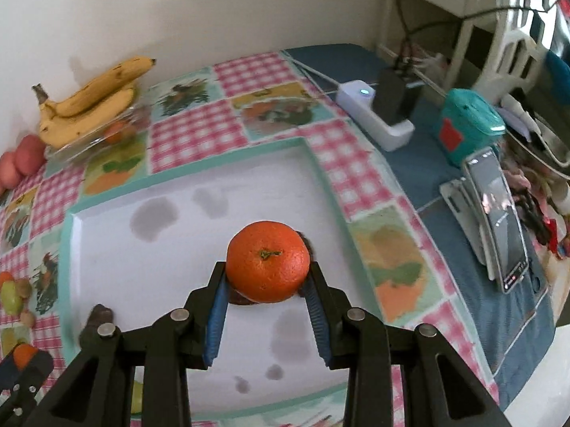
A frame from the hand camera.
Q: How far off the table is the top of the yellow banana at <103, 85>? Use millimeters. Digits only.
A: 94
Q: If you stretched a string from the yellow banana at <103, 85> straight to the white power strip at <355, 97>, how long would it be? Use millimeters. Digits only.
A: 362
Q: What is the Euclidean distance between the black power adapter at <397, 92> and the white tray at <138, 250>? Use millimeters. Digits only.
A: 330
